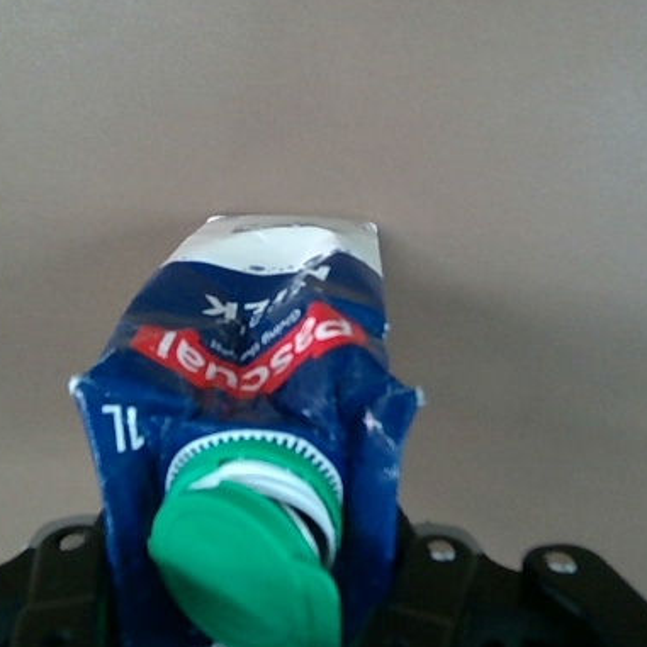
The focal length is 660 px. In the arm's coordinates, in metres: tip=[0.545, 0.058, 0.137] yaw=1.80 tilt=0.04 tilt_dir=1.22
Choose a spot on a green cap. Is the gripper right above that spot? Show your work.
Green cap: at (241, 559)
Where the gripper would land: (268, 342)
Gap right in the picture ≈ -0.001 m
Gap up in the picture ≈ 0.027 m (measured parallel to the ground, though from here the point appears below the landing spot)
Picture right, in the arm's axes = (cos(yaw), sin(yaw)) = (cos(1.80), sin(1.80)) = (-0.227, 0.974)
Picture up, in the arm's axes = (-sin(yaw), cos(yaw)) = (-0.974, -0.227)
Move = gap right * picture right + gap up * picture up = -0.001 * (-0.227, 0.974) + 0.027 * (-0.974, -0.227) = (-0.026, -0.007) m
Goal = tip + move = (0.545, 0.058) + (-0.026, -0.007) = (0.519, 0.051) m
Length of the move = sqrt((-0.026)^2 + (-0.007)^2) = 0.027 m
Lined up (within 0.02 m)? 0.027 >= 0.02, so no
